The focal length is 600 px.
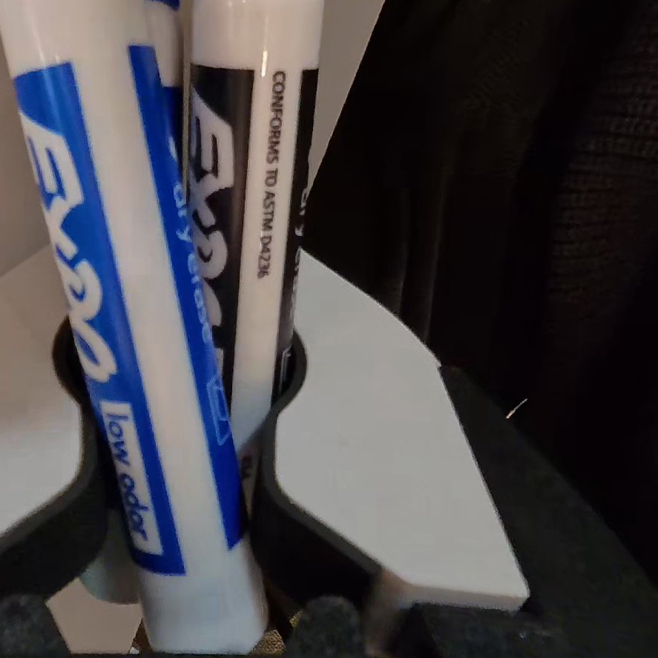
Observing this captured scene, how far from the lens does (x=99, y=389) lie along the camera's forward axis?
0.072 m

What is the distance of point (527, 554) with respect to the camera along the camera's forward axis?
0.075 meters

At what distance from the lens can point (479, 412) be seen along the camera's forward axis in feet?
0.306

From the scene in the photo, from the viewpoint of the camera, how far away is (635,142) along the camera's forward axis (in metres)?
0.233

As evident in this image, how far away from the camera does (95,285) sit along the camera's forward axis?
66 mm

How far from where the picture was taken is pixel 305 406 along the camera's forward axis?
8.8 cm

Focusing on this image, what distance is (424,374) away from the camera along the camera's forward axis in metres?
0.098

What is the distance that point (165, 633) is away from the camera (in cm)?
8.3

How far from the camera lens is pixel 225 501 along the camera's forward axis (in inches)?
3.16
